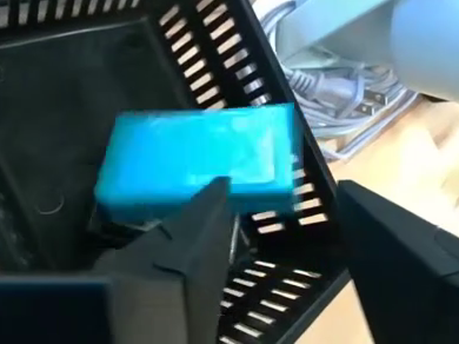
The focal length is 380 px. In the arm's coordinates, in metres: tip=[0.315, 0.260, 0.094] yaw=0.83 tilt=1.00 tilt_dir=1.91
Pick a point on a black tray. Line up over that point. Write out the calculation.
Black tray: at (12, 97)
Going straight down, the gripper lands at: (260, 211)
Gap right in the picture ≈ -0.072 m
Gap up in the picture ≈ 0.044 m
Picture right, in the arm's axes = (cos(yaw), sin(yaw)) = (cos(0.83), sin(0.83)) = (0.675, 0.738)
Picture up, in the arm's axes = (-sin(yaw), cos(yaw)) = (-0.738, 0.675)
Move = gap right · picture right + gap up · picture up = -0.072 · (0.675, 0.738) + 0.044 · (-0.738, 0.675) = (-0.081, -0.023) m
New position = tip + move = (0.315, 0.260) + (-0.081, -0.023) = (0.234, 0.237) m
Distance to move = √((-0.081)² + (-0.023)²) = 0.084 m
Lined up to begin with (within 0.02 m)? 0.084 ≥ 0.02, so no
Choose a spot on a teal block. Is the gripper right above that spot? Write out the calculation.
Teal block: at (193, 154)
Going straight down, the gripper lands at: (260, 211)
Gap right in the picture ≈ -0.016 m
Gap up in the picture ≈ 0.021 m
Picture right, in the arm's axes = (cos(yaw), sin(yaw)) = (cos(0.83), sin(0.83)) = (0.675, 0.738)
Picture up, in the arm's axes = (-sin(yaw), cos(yaw)) = (-0.738, 0.675)
Move = gap right · picture right + gap up · picture up = -0.016 · (0.675, 0.738) + 0.021 · (-0.738, 0.675) = (-0.026, 0.002) m
New position = tip + move = (0.315, 0.260) + (-0.026, 0.002) = (0.289, 0.262) m
Distance to move = √((-0.026)² + 0.002²) = 0.026 m
Lined up (within 0.02 m)? 0.026 ≥ 0.02, so no
